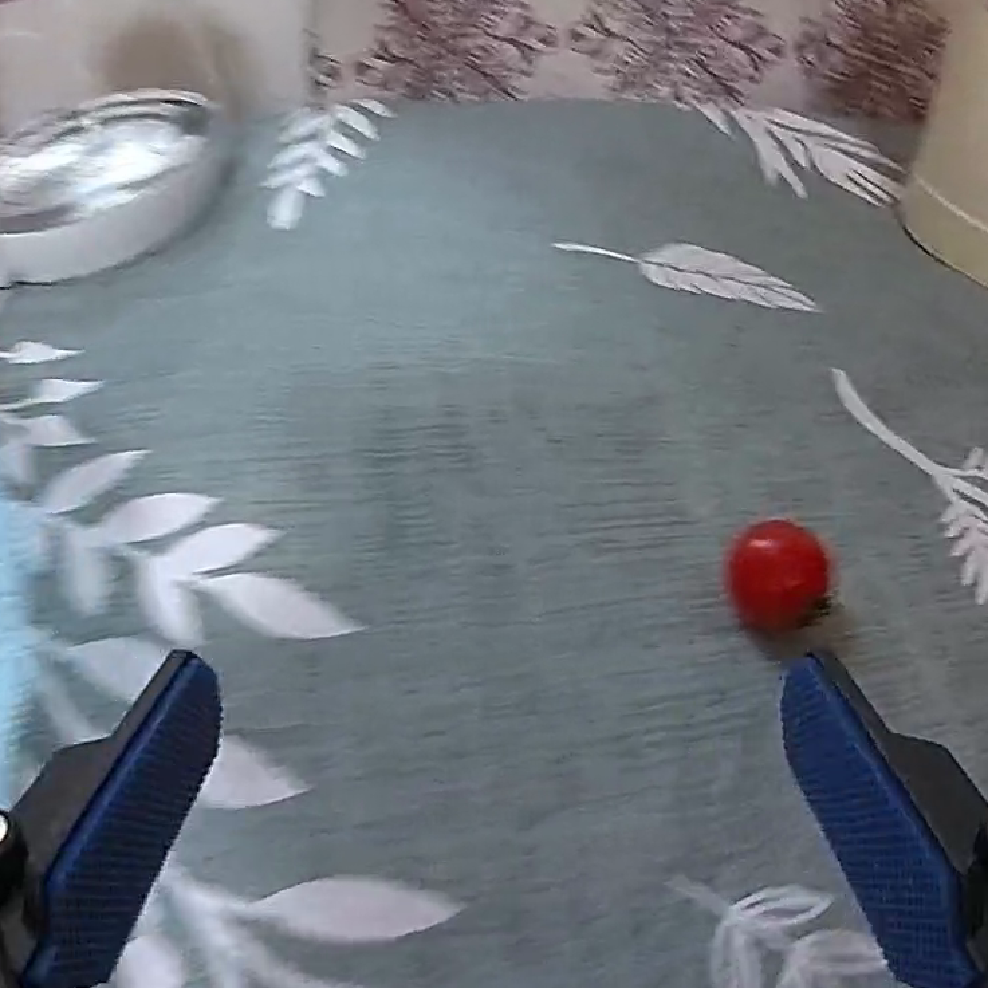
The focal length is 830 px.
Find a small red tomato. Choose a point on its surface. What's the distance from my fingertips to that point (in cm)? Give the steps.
Where the fingertips would meet: at (493, 658), depth ≈ 13.1 cm
Small red tomato: at (774, 566), depth ≈ 20.3 cm
Forward = object depth − fingertip depth = 20.3 − 13.1 = 7.2 cm
Right of the fingertips ≈ 7.2 cm
Down from the fingertips ≈ -0.3 cm
Straight-line distance = √(forward² + right² + down²) = √(7.2² + 7.2² + (-0.3)²) = 10.2 cm
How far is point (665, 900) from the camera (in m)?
0.158
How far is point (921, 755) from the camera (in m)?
0.083
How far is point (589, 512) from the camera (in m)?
0.242
